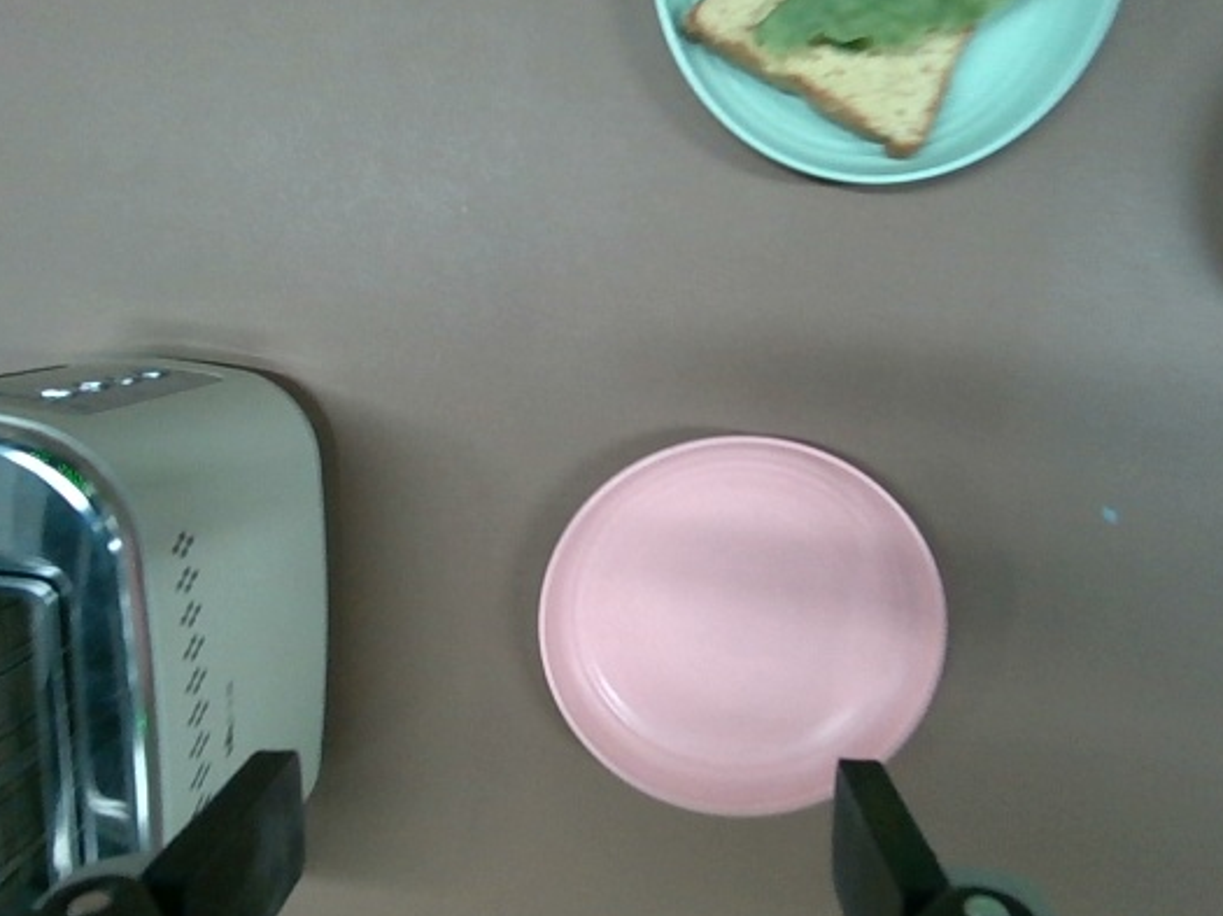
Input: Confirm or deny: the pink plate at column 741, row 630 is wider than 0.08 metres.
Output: yes
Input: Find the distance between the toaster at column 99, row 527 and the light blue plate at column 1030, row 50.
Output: 0.416 metres
